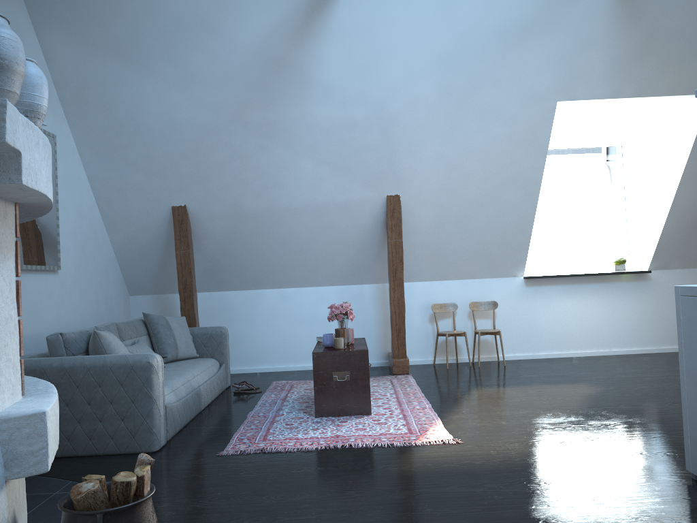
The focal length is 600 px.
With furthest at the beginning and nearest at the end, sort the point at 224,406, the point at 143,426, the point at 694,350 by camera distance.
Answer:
the point at 224,406, the point at 143,426, the point at 694,350

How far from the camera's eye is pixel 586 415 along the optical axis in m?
4.19

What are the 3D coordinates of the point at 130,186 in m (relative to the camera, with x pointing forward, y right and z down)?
(6.07, -2.19, -0.75)

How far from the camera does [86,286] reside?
5859mm

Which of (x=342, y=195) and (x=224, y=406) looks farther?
(x=342, y=195)

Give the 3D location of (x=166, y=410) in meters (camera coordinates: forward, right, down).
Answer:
(4.03, -1.22, 1.00)

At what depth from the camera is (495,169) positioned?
6.08 m

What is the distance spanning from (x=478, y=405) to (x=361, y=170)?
2.59m

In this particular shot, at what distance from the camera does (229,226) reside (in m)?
6.42

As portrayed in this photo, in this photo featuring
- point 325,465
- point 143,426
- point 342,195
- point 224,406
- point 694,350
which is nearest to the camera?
point 694,350

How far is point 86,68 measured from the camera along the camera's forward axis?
530cm

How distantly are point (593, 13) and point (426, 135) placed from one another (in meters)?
1.75

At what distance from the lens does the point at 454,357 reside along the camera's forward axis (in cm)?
697

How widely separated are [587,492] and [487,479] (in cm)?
47

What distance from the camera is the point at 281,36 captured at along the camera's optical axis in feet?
17.0

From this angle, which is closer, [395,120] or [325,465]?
[325,465]

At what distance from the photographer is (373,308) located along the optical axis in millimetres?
6989

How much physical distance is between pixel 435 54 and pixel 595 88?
155 cm

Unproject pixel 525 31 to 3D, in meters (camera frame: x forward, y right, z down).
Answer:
(5.22, 1.53, -1.99)

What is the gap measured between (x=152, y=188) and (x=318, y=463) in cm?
374

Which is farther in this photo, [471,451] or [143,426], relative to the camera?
[143,426]

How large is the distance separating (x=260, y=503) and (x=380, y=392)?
2652 mm

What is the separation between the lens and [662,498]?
2659 millimetres
